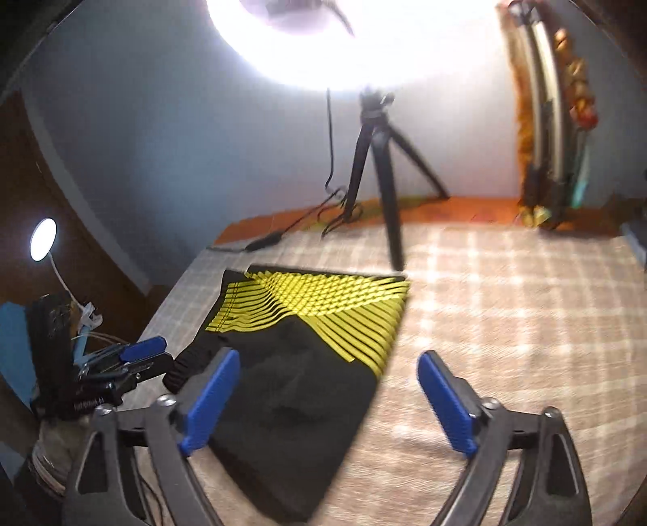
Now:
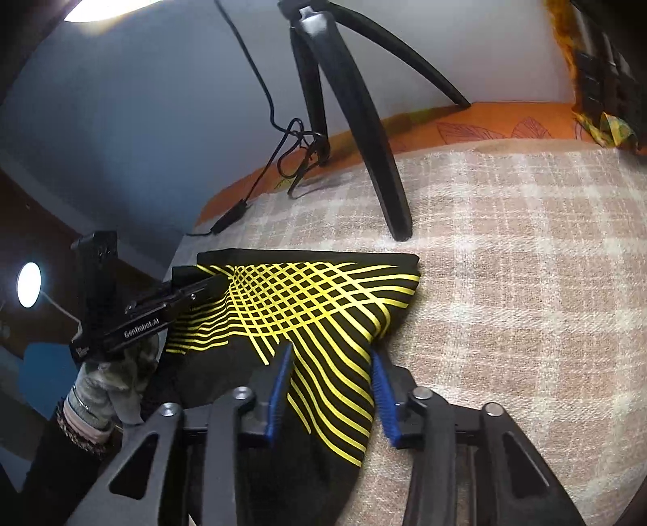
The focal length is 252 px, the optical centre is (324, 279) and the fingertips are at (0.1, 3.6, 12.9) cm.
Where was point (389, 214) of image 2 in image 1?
[393, 256]
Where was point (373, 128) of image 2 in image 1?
[394, 201]
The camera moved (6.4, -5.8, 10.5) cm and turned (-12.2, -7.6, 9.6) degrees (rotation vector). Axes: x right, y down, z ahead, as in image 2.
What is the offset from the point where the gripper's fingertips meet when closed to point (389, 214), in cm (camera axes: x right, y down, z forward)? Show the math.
In image 1: (393, 256)
Lens distortion: small
With the camera's turn undone = (393, 256) rotated by (12.2, 7.6, -9.6) degrees = (425, 182)
Disparity in x = 425 − 389 = 36 px
Pixels from centre = 425 − 324 = 101 px
Depth = (focal length × move right − pixels from centre × move ahead) ÷ disparity = (252 × 6.4 − 101 × 10.5) ÷ 36 = (1612.8 − 1060.5) ÷ 36 = 552.3 ÷ 36 = 15.3 cm
Right of the camera ≈ 4.1 cm
Down from the camera ≈ -4.1 cm
From the fingertips = (right, down, depth) − fingertips = (4.1, -4.1, 15.3) − (0.1, 3.6, 12.9) = (4.0, -7.7, 2.4) cm
Is that point where the fingertips would close? no
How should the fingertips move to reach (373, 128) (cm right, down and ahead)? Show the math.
In image 1: (394, 201)
Lens distortion: large, but it mostly cancels out here
With the camera's turn undone = (394, 201) rotated by (12.2, 7.6, -9.6) degrees = (420, 116)
Disparity in x = 420 − 373 = 47 px
Pixels from centre = 420 − 324 = 96 px
Depth = (focal length × move right − pixels from centre × move ahead) ÷ disparity = (252 × 6.4 − 96 × 10.5) ÷ 47 = (1612.8 − 1008) ÷ 47 = 604.8 ÷ 47 = 12.9 cm
Right of the camera ≈ 2.9 cm
Down from the camera ≈ -9.0 cm
From the fingertips = (right, down, depth) − fingertips = (2.9, -9.0, 12.9) − (0.1, 3.6, 12.9) = (2.8, -12.6, 0.0) cm
Is that point where the fingertips would close? no
